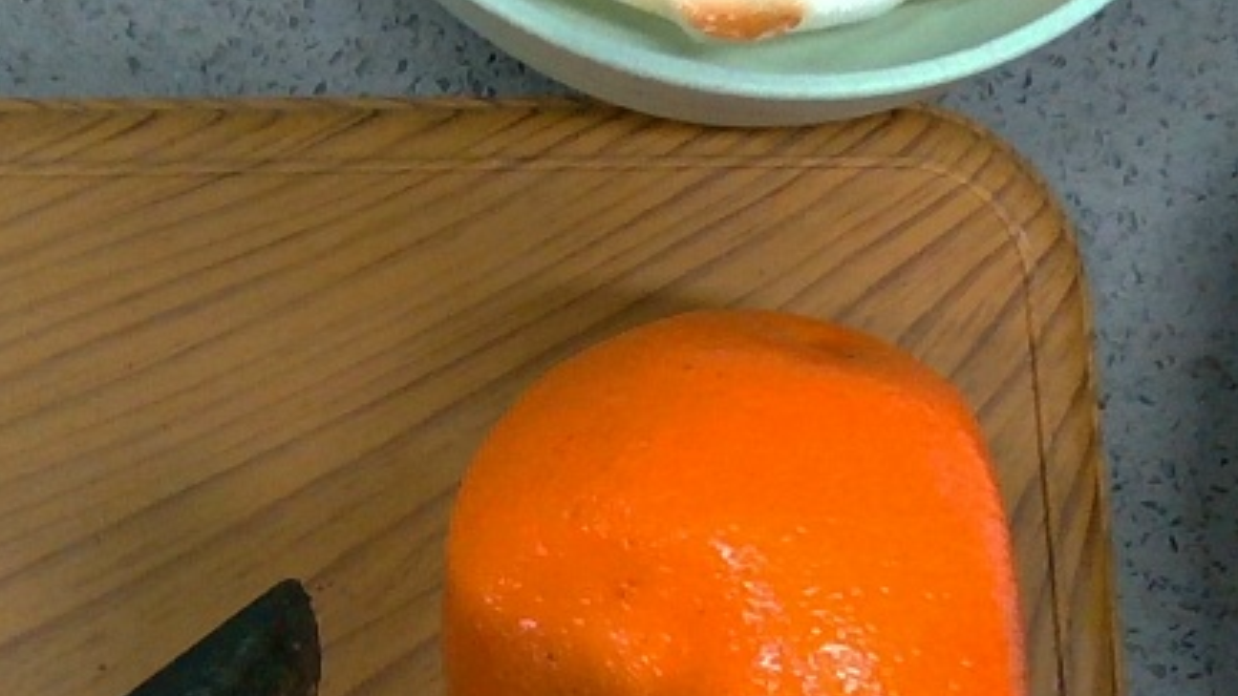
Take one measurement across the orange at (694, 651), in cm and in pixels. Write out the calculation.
Physical size: about 5.5 cm
Edge pixels: (445, 658), (1020, 642)
Size in pixels = sqrt((1020 - 445)^2 + (658 - 642)^2) = 575 px
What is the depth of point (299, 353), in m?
0.161
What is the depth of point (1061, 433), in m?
0.176
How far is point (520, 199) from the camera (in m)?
0.168
